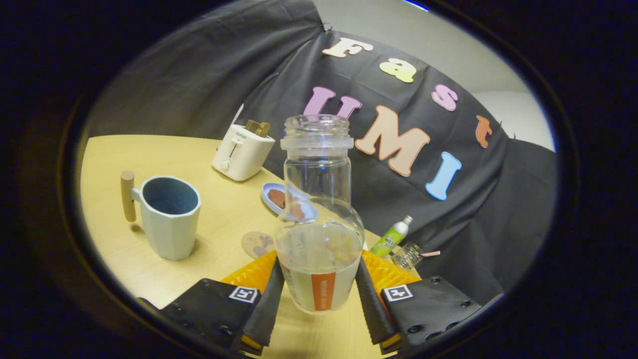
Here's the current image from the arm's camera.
Camera-to-point column 292, row 233 range? A rough figure will do.
=> It's about 9 centimetres away.
Measure how far point column 292, row 233 and point column 198, row 206 are from each other. A rough figure will do.
=> Around 14 centimetres.
What is the direct line distance between point column 277, row 85 and point column 362, row 260? A rough figure will do.
=> That's roughly 112 centimetres.
Need the closer of point column 198, row 206 and point column 277, row 85 to the camera.
=> Point column 198, row 206 is closer to the camera.
